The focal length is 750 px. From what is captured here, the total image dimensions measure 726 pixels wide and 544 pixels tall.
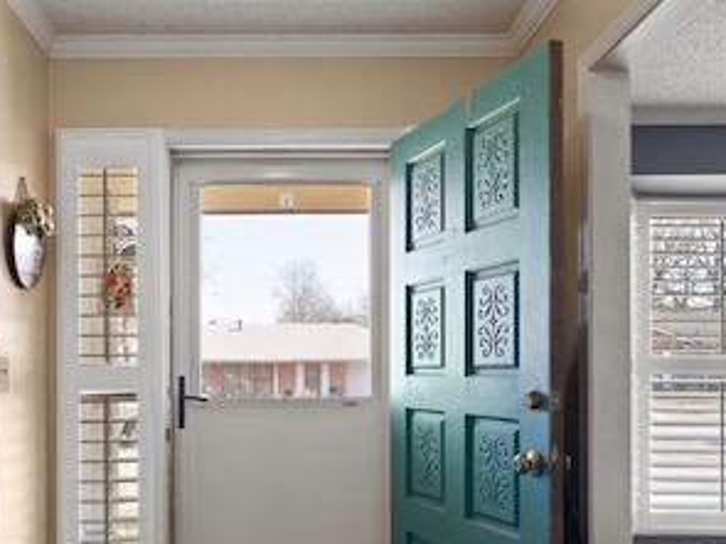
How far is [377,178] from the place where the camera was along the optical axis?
132 inches

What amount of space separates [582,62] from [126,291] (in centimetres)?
185

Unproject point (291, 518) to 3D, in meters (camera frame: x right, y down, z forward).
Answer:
(-0.31, 1.07, 3.11)

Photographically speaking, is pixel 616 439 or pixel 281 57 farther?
pixel 281 57

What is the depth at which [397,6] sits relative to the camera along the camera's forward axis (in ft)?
9.92

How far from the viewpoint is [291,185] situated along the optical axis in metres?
3.34

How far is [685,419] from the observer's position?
14.7 feet

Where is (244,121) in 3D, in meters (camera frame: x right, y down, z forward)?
(-0.50, -0.61, 3.16)

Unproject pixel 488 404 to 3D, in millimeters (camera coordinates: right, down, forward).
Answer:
(387, 426, 2371)

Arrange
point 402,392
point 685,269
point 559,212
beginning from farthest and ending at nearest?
point 685,269 → point 402,392 → point 559,212

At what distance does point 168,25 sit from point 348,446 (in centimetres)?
188

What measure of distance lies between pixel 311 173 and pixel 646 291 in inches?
89.2

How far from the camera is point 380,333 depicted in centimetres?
328

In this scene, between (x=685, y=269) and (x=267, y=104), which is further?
(x=685, y=269)

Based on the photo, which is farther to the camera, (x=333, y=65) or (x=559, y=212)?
(x=333, y=65)

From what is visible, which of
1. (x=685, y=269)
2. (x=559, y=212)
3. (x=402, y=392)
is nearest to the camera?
(x=559, y=212)

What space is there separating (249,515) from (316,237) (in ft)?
4.10

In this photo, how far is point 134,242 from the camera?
9.89 ft

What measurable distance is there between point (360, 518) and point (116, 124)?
196cm

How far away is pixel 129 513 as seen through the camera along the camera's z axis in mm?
2845

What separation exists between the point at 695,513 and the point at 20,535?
369 cm

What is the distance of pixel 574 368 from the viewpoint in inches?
100

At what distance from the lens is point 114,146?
120 inches
